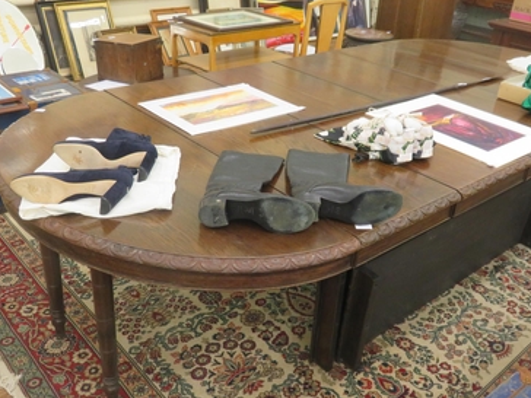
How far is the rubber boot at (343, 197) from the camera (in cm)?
115.5
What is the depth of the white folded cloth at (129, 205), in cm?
118.8
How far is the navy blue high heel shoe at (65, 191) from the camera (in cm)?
113.8
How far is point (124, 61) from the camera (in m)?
2.682
